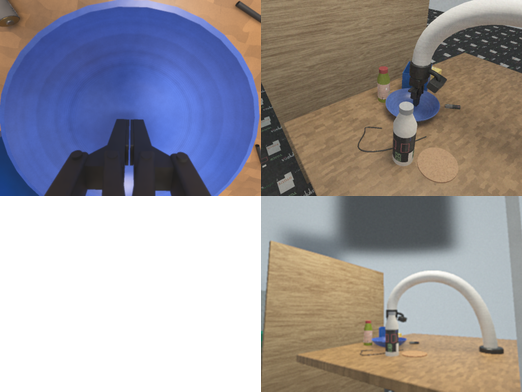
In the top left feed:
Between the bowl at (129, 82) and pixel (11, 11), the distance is 9.3 cm.
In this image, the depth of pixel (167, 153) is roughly 14.1 cm.
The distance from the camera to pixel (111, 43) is 9.7 cm.
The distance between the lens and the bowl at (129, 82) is 11.8 cm.
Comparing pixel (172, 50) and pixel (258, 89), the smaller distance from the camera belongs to pixel (172, 50).
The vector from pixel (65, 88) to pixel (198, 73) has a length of 10.1 cm.
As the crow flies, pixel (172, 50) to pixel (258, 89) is 9.1 cm.
